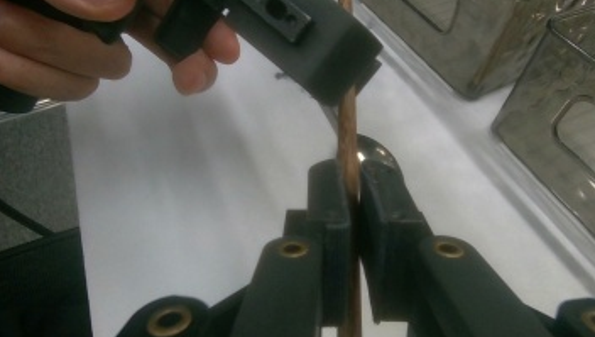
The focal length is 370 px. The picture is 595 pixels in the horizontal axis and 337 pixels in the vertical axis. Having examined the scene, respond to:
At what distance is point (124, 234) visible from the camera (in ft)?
0.639

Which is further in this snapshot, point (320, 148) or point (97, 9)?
point (320, 148)

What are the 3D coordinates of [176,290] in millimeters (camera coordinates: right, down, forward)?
(-57, 58, 178)

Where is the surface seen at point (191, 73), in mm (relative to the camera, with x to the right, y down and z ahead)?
(-47, -43, 168)

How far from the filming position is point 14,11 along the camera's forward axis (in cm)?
13.6

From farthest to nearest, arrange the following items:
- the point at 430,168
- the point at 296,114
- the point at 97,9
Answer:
the point at 296,114, the point at 430,168, the point at 97,9

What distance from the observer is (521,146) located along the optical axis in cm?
20.8

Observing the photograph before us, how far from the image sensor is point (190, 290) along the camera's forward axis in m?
0.177

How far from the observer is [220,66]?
0.873 ft

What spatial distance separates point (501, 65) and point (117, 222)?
243 millimetres

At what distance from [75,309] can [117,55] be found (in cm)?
25.0

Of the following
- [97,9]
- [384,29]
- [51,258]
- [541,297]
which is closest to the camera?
[97,9]

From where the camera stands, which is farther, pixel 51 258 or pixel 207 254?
pixel 51 258

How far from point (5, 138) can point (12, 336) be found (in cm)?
103.5

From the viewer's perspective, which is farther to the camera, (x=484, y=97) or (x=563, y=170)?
(x=484, y=97)

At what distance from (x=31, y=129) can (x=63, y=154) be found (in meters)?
0.154

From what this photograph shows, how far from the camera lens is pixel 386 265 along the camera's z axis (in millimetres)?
68

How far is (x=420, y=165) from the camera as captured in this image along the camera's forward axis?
8.51 inches

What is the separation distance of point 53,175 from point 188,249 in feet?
3.410

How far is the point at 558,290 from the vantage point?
172mm

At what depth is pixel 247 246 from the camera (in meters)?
0.190

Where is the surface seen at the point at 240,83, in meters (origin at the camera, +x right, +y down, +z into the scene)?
(-0.039, -0.059, 0.257)

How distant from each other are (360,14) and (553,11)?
144mm
